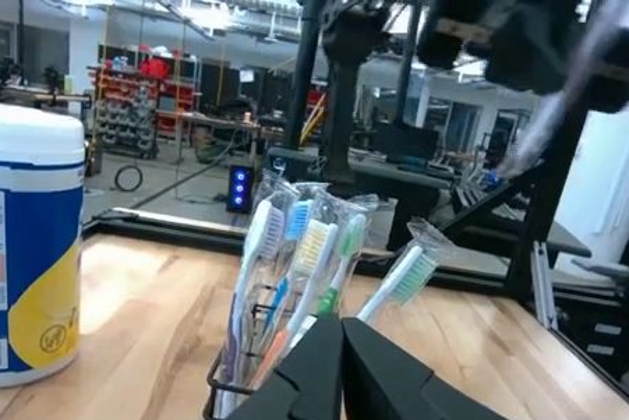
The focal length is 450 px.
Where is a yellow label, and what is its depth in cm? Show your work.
Position in the image: (42, 314)
Edges: (14, 304), (78, 304)
Span in the image = 78 - 14 = 64 px
Real span ≈ 5.1 cm
Distance from the camera = focal length × real span / span in the image = 450 × 5.1 / 64 = 35.9 cm
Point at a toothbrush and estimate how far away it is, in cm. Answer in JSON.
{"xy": [353, 237], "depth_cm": 25.8}
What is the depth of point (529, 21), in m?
0.311
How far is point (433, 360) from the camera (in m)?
0.517
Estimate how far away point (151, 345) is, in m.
0.458
